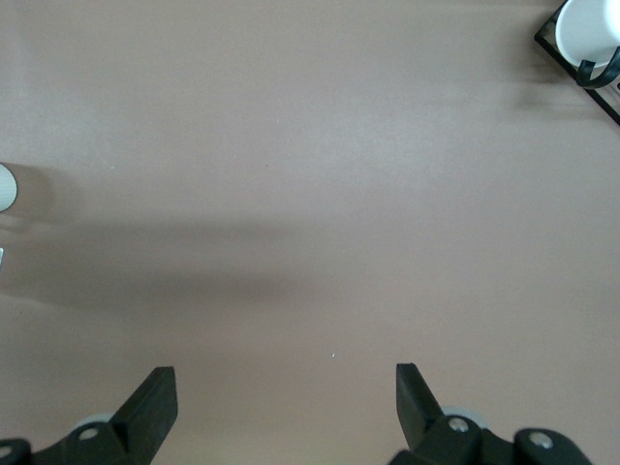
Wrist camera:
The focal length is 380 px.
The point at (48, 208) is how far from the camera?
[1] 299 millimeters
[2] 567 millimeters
2
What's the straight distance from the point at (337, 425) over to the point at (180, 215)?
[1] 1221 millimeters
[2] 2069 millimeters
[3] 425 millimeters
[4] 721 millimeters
3
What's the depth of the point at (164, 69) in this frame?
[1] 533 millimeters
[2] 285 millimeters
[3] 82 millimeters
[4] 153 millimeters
1
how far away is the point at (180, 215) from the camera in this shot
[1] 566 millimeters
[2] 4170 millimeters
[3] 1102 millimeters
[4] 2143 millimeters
1
